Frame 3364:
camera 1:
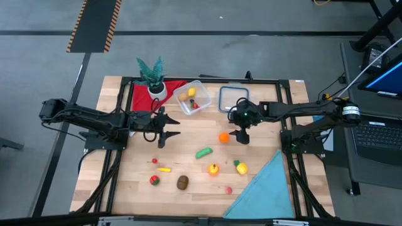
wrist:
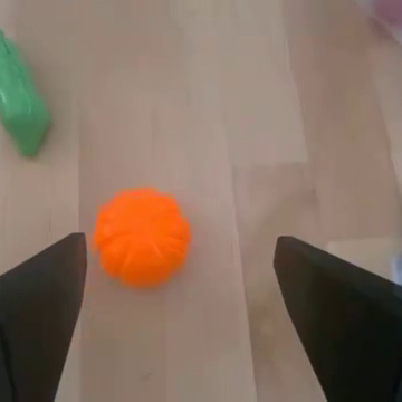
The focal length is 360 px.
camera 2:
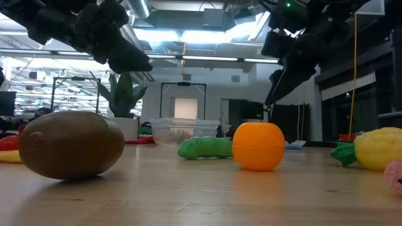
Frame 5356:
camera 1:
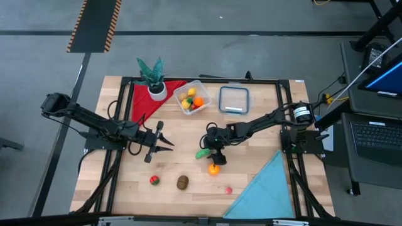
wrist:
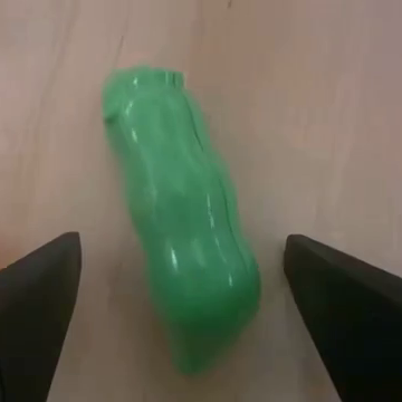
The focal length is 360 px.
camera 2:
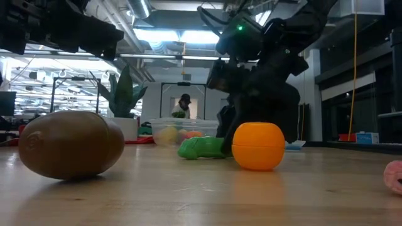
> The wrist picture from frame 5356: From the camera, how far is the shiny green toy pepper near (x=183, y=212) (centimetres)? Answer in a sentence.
Measured from the camera, the shiny green toy pepper near (x=183, y=212) is 9.1 cm away.
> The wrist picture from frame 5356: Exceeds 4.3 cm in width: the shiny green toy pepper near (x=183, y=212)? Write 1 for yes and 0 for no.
0
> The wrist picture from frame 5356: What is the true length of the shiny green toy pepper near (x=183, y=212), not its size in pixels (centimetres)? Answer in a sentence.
Along its longest axis, the shiny green toy pepper near (x=183, y=212) measures 8.3 cm.
